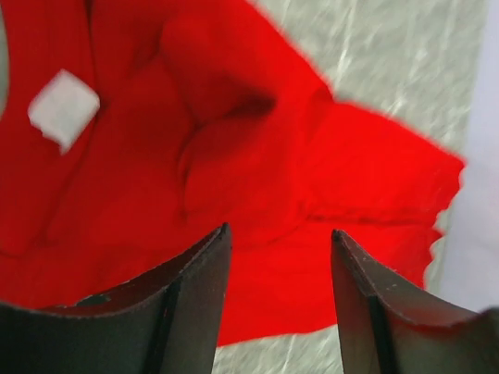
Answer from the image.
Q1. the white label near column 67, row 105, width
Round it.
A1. I'd estimate 3 cm.

